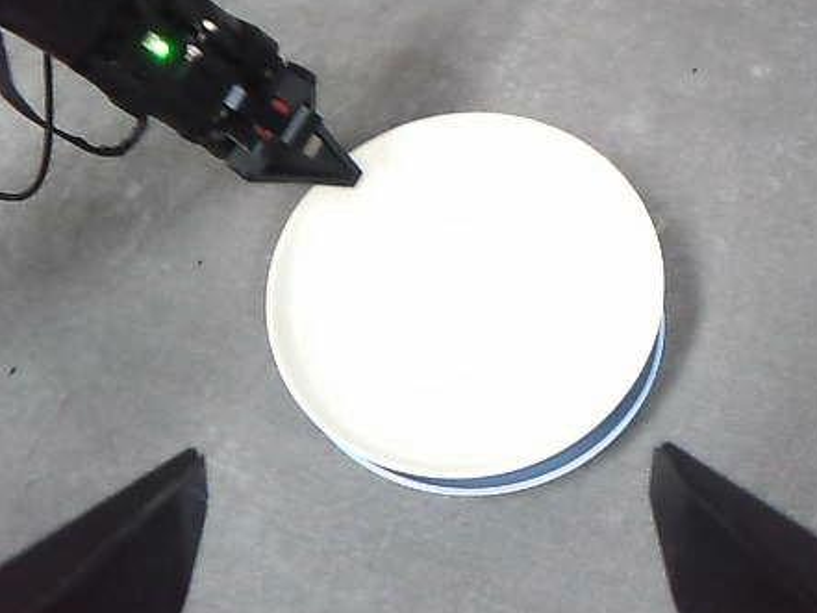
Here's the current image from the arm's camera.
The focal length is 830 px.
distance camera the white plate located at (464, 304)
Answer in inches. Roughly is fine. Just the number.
17
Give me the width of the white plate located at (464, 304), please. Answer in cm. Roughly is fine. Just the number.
20
